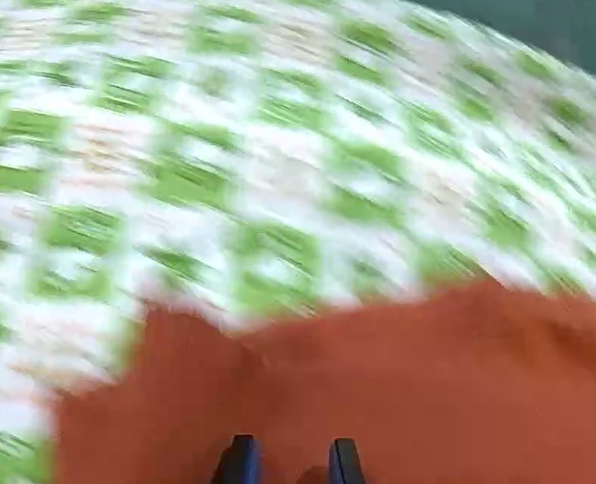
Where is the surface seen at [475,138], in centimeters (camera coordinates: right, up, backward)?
(10.0, 6.3, -25.4)

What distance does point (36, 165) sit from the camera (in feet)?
0.578

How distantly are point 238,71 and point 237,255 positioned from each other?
103mm

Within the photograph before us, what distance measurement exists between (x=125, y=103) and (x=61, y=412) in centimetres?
14.0

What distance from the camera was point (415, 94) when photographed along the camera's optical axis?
25.4 centimetres

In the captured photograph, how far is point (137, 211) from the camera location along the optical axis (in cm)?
17.8

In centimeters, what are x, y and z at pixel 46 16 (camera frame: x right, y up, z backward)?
(-14.3, 14.0, -22.6)

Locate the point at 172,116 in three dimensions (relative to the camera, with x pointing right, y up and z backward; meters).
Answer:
(-0.056, 0.059, -0.204)

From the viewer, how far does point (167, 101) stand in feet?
0.682

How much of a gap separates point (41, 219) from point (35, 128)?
0.050 metres

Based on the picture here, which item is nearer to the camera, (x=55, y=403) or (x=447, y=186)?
(x=55, y=403)

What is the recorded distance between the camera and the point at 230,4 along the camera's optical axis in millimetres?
245

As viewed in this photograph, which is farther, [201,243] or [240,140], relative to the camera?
[240,140]

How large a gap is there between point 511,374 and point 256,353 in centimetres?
9.7

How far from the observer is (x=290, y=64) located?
0.775 feet

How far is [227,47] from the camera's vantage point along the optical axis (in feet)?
0.763

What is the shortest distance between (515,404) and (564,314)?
6.8 cm

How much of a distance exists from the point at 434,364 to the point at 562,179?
190 millimetres

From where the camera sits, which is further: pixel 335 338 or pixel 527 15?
pixel 527 15

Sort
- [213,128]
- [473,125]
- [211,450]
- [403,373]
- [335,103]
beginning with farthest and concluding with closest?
1. [473,125]
2. [335,103]
3. [213,128]
4. [403,373]
5. [211,450]

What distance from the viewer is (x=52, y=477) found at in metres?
0.110

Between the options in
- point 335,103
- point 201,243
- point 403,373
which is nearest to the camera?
point 403,373

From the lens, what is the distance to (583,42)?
0.967 feet
